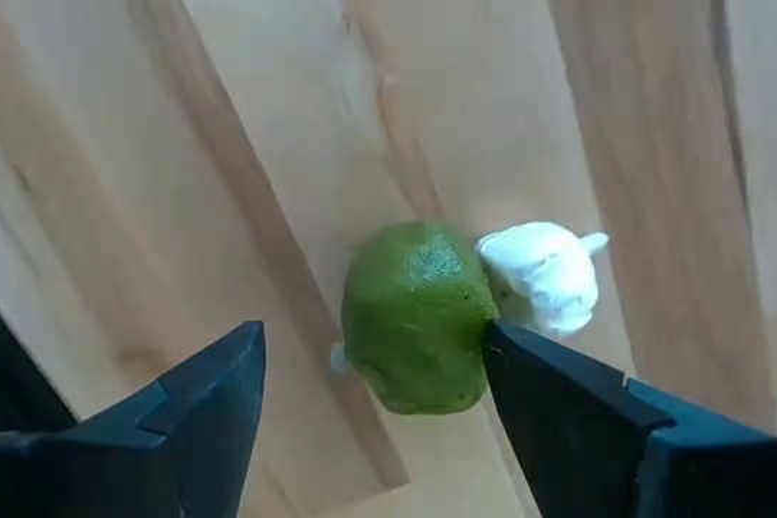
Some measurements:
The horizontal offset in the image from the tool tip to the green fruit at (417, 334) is 0.007 metres right.
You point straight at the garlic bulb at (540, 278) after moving 0.041 metres right and 0.009 metres up.
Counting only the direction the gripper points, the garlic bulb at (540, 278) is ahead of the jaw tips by 0.014 metres.
